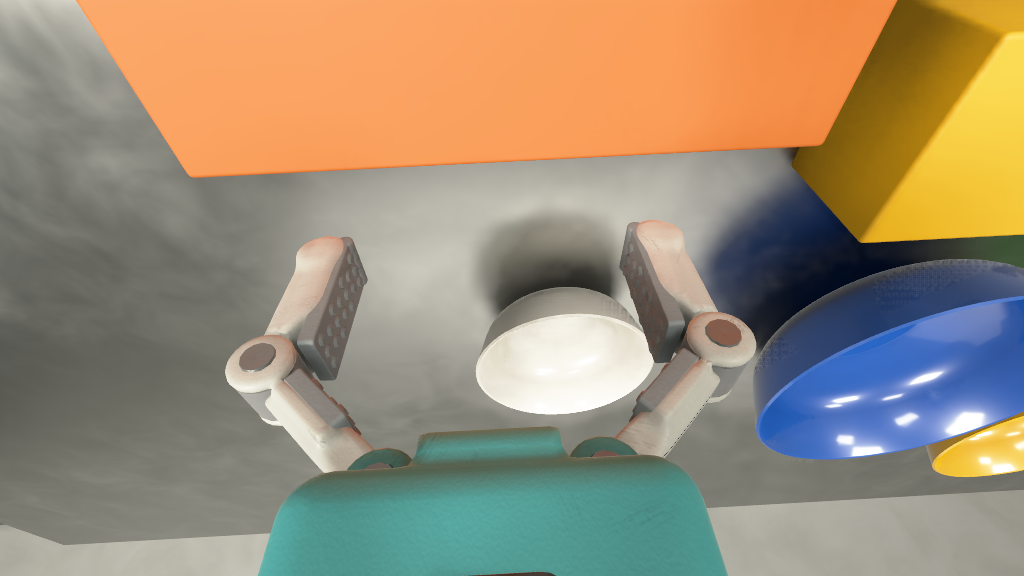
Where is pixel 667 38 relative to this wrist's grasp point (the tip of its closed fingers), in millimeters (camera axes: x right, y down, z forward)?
(49, -59, 3)

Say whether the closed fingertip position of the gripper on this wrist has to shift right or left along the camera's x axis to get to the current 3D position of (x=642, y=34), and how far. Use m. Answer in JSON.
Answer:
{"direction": "right", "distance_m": 0.041}

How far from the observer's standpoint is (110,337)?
11.90 inches

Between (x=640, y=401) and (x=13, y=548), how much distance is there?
15.053ft

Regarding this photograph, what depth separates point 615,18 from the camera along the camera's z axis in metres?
0.119

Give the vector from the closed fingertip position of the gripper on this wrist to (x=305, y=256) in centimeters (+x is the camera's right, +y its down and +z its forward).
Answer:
(-4.5, 0.3, -1.2)

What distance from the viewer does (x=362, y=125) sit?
137 mm

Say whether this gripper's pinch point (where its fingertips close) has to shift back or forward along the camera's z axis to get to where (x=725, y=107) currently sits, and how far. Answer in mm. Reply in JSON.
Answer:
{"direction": "forward", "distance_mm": 18}

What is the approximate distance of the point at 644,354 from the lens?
27.7cm

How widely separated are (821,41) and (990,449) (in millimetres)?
528

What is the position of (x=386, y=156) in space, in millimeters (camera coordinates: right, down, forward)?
(-41, -43, 145)

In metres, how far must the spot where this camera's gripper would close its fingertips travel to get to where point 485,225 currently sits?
0.130

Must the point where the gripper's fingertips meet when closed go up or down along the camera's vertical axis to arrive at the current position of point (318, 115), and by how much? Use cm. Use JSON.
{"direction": "up", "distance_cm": 4.2}

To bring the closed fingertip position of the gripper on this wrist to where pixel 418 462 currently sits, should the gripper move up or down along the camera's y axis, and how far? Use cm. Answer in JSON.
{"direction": "down", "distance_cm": 3.5}

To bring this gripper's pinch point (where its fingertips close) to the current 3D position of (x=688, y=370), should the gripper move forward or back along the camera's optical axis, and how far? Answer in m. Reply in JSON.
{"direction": "back", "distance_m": 0.036}

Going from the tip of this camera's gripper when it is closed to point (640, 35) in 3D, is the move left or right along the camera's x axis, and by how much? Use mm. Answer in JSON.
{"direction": "right", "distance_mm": 41}

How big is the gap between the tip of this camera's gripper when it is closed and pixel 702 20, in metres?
0.084

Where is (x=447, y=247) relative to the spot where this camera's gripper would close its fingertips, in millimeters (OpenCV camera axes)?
(-32, -13, 138)

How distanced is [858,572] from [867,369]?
3.320m

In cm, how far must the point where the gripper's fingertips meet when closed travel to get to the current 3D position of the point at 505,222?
12.9
